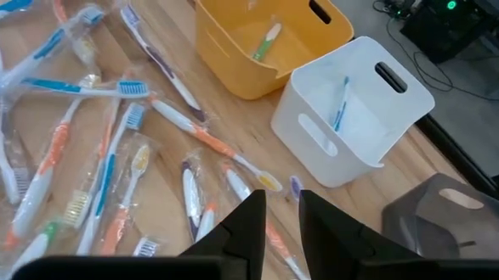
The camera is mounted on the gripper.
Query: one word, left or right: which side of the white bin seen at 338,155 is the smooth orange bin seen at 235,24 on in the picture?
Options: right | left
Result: left
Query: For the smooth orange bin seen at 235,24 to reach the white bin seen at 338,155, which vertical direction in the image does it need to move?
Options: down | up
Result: down
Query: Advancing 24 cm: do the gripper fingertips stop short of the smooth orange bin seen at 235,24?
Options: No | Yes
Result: Yes
